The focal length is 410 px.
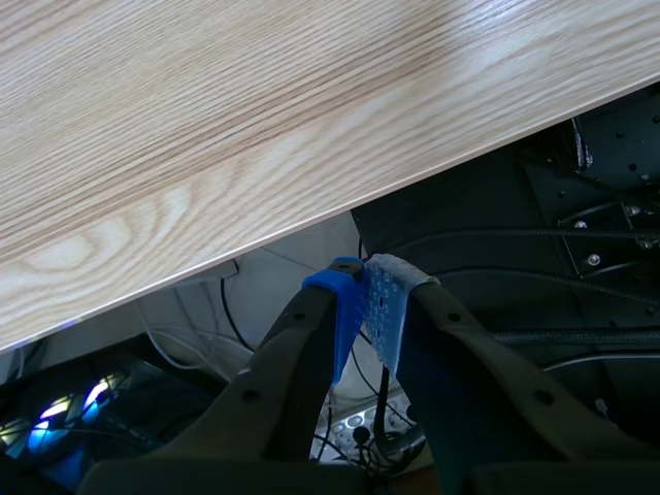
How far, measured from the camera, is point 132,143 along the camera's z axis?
17.3 centimetres

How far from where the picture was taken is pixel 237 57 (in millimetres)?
165

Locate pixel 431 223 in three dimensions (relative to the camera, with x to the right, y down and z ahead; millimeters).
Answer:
(91, -30, 376)

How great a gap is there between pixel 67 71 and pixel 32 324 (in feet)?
0.377

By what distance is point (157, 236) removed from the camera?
173mm

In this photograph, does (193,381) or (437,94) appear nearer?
(437,94)

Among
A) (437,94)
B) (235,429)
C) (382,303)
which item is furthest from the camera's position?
(437,94)

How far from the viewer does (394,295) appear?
0.348 ft

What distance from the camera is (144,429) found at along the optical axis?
0.761m

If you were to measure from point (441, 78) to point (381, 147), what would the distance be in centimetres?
3.4

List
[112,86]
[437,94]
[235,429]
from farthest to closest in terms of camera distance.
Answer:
[112,86], [437,94], [235,429]

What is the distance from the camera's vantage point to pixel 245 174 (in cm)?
16.6

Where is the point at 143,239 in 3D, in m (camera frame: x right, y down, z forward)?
(-0.081, -0.007, 0.174)

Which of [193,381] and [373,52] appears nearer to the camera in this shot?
[373,52]

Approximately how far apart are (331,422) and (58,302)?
0.801 m

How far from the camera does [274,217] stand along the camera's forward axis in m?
0.164

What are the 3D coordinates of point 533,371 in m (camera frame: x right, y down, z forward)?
(0.035, 0.021, 0.071)

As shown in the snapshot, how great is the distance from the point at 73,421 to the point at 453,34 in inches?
35.72

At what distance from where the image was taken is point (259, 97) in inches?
6.45

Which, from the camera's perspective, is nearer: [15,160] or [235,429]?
[235,429]

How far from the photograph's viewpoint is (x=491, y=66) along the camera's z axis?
0.149 m

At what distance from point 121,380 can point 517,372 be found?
96.4 centimetres

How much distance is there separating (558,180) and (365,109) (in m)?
0.265
